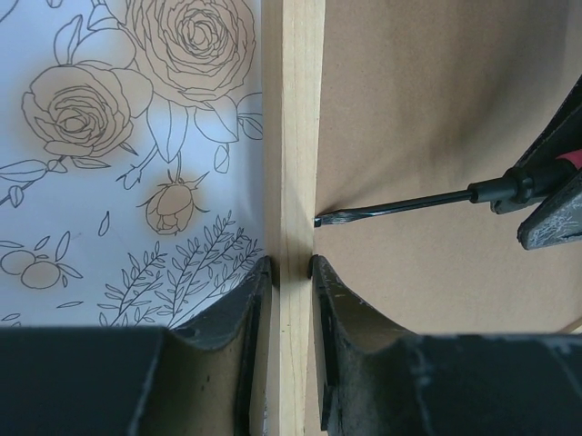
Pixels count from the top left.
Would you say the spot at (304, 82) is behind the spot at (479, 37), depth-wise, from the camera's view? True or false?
false
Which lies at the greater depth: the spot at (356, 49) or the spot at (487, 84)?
the spot at (487, 84)
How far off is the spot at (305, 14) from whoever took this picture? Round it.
4 inches
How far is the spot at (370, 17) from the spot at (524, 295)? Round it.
11 inches
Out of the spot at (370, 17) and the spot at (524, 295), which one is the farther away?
the spot at (524, 295)
